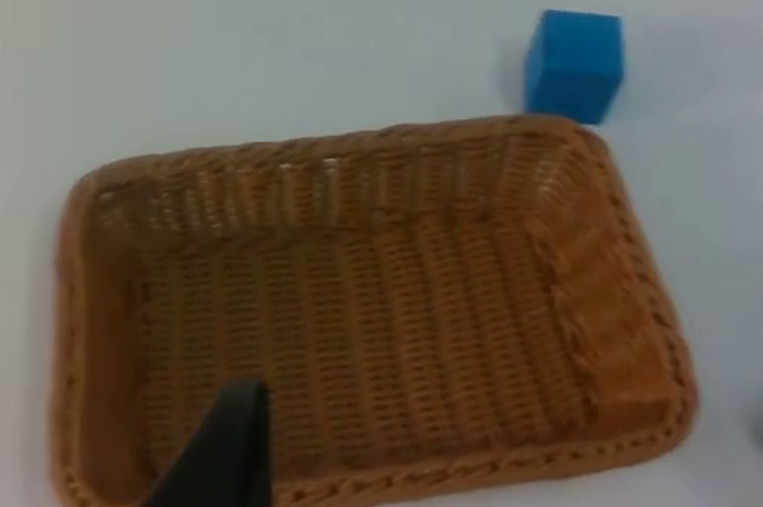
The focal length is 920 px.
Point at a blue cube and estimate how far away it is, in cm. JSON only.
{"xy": [576, 56], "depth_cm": 56.1}
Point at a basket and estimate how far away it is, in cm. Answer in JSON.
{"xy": [441, 293], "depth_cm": 51.1}
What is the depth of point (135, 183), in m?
0.49
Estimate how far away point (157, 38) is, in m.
0.63
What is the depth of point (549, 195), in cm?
52.0
